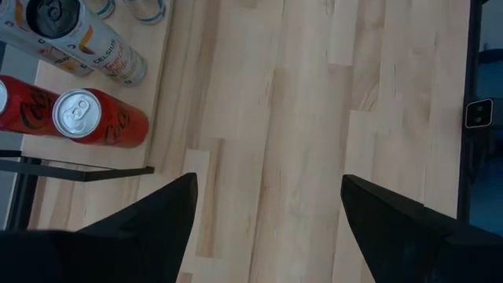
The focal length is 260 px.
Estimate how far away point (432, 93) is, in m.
0.446
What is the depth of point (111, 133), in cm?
29.8
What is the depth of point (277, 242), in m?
0.425
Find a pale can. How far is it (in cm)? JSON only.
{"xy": [18, 35], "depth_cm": 28.1}
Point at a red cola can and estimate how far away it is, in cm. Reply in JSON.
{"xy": [95, 119], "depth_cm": 27.3}
